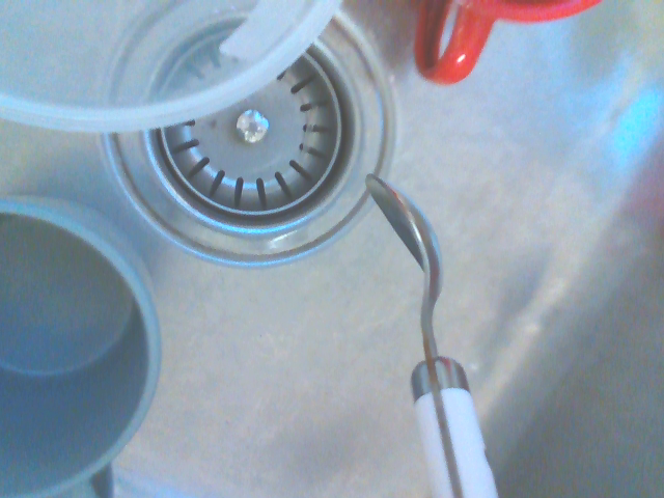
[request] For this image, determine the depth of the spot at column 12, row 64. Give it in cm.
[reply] 19.8
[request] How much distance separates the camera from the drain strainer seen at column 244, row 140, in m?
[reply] 0.276
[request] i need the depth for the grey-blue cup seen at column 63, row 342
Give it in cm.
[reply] 27.1
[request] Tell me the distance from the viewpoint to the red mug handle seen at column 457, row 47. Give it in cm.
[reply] 23.4
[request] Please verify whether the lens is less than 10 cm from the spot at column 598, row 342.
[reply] Nope
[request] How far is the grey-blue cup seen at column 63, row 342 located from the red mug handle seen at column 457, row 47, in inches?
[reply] 7.9
